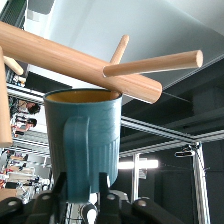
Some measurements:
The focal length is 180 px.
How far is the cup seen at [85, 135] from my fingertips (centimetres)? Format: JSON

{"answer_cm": 6.2}

